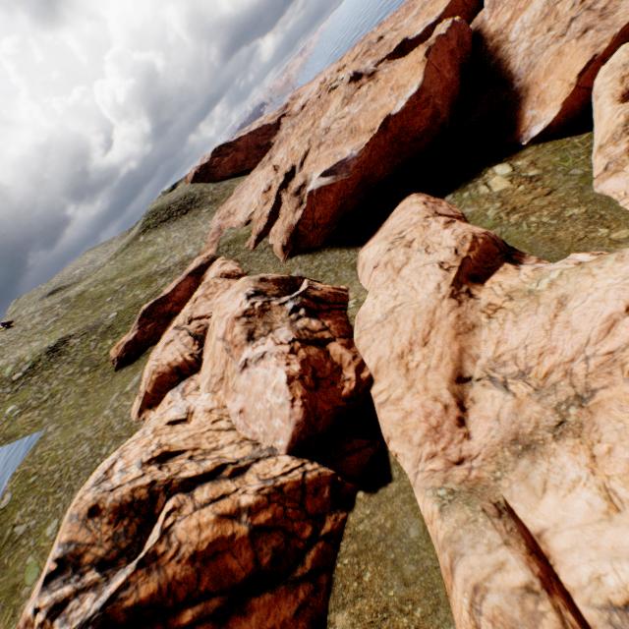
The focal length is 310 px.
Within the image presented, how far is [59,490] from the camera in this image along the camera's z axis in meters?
23.8

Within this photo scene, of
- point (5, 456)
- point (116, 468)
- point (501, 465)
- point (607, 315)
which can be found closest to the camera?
point (607, 315)

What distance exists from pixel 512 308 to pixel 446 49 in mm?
36153

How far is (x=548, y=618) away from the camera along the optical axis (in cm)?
903

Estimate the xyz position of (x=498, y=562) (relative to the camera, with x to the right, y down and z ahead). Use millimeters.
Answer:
(6148, 8279, 10492)

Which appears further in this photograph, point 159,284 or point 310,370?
point 159,284

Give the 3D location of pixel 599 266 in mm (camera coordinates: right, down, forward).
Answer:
(12701, -2128, 14039)

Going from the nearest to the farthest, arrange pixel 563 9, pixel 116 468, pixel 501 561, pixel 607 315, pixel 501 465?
pixel 501 561
pixel 607 315
pixel 501 465
pixel 116 468
pixel 563 9

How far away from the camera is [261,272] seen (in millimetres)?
36406

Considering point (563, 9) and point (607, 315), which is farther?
point (563, 9)

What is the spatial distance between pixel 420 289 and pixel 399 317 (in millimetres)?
2538

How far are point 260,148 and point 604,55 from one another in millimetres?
60013

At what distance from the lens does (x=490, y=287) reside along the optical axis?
18.6 meters

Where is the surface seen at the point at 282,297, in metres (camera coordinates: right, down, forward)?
(-2.38, -1.28, 23.44)

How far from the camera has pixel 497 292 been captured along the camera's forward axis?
18000mm

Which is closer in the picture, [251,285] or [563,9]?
[251,285]

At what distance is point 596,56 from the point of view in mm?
26172

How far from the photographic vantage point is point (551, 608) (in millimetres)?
9195

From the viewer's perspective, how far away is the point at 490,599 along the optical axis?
398 inches

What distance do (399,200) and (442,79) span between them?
15.0 meters

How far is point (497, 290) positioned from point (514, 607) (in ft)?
46.2

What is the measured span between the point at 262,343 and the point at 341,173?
21762 millimetres

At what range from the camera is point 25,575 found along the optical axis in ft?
65.7
